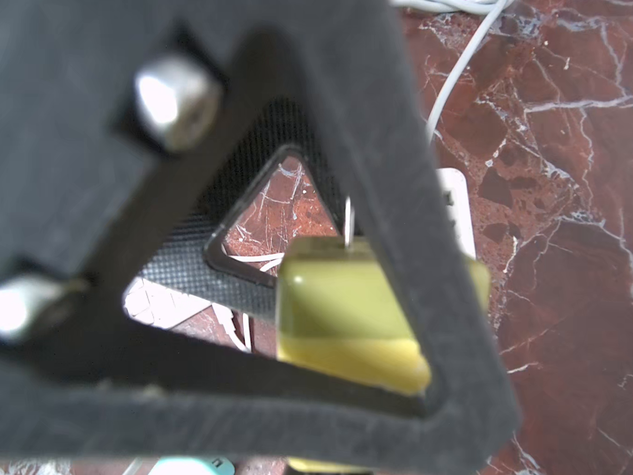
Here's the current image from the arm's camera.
- camera to the spot at [552, 467] distance pls
- 17.6 centimeters
- camera to the spot at [567, 79] distance pls
- 25.8 centimeters
- camera to the spot at [513, 356] distance pls
- 19.8 centimeters
- camera to the spot at [587, 433] distance pls
- 17.9 centimeters
- camera to the spot at [213, 290] distance pls
- 9.0 centimeters
